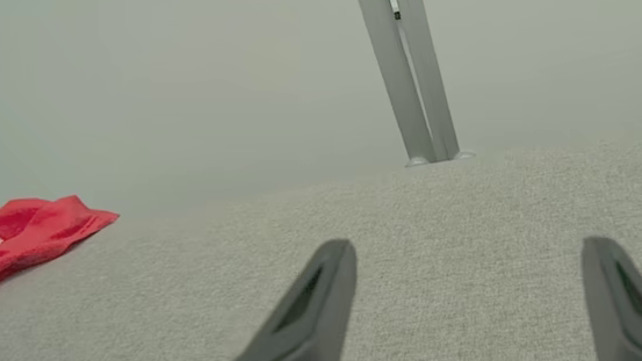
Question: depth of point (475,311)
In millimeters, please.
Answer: 276 millimeters

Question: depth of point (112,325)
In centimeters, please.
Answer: 39.3 centimeters

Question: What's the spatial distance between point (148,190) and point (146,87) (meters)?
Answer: 0.174 meters

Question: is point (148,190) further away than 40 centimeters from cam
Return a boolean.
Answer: true

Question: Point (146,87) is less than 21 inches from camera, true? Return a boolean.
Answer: false

